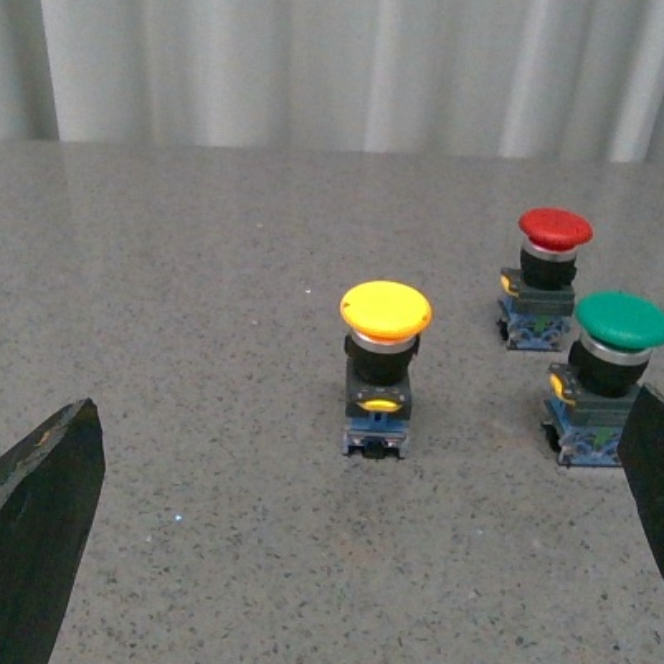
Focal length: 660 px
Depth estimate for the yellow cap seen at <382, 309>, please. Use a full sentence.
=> The yellow cap seen at <382, 309> appears at a camera distance of 279 mm.
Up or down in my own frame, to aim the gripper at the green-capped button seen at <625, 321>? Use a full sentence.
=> In the gripper's own frame, pointing straight at the green-capped button seen at <625, 321> requires the gripper to move down.
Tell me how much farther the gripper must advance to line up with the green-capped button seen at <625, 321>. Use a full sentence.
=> Counting only the direction the gripper points, the green-capped button seen at <625, 321> is ahead of the jaw tips by 147 mm.
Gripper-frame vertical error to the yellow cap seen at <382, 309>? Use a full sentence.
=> The gripper's vertical error to the yellow cap seen at <382, 309>, expressed in its own frame, is 84 mm down.
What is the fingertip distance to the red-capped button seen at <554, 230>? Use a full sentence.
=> The Euclidean distance from the gripper fingertips to the red-capped button seen at <554, 230> is 284 mm.
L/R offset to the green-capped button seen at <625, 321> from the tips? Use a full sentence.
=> The left/right gap between the gripper fingers and the green-capped button seen at <625, 321> measures 128 mm to the right.
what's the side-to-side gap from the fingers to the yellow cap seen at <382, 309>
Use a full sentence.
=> Centering the tool tip on the yellow cap seen at <382, 309> calls for a sideways translation of 28 mm to the right.
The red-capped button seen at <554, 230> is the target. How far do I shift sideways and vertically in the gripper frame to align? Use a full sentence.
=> In the gripper's frame, pointing the fingers straight at the red-capped button seen at <554, 230> calls for a shift of 130 mm to the right and 87 mm down.
